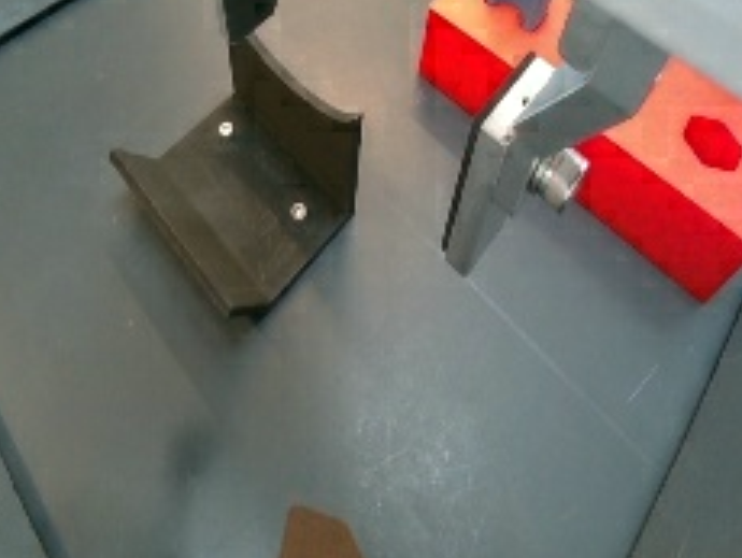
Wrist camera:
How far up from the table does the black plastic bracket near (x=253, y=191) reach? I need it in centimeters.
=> 6.1 cm.
